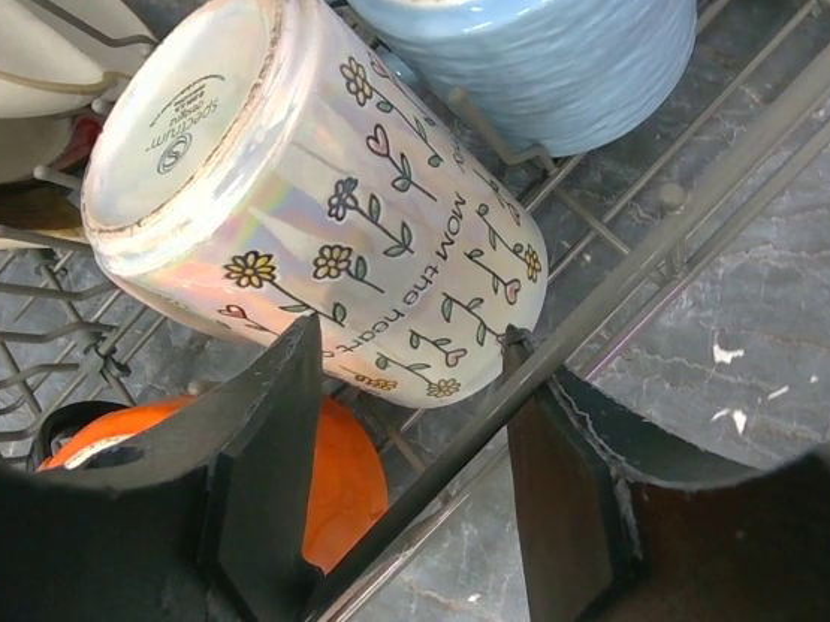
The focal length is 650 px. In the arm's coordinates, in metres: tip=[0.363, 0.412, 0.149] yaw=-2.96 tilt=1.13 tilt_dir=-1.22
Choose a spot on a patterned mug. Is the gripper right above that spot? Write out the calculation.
Patterned mug: pixel (290, 199)
Spot straight below the gripper: (477, 356)
Offset right in the image ≈ -0.023 m
Offset up in the image ≈ 0.030 m
Image right, in the arm's axes = (cos(yaw), sin(yaw)) = (cos(-2.96), sin(-2.96)) = (-0.984, -0.181)
Image up, in the arm's axes = (-sin(yaw), cos(yaw)) = (0.181, -0.984)
Move = offset right · image right + offset up · image up = -0.023 · (-0.984, -0.181) + 0.030 · (0.181, -0.984) = (0.028, -0.025) m
New position = tip + move = (0.363, 0.412) + (0.028, -0.025) = (0.391, 0.387) m
Distance to move = √(0.028² + (-0.025)²) = 0.038 m
Lined up (within 0.02 m)? 0.038 ≥ 0.02, so no
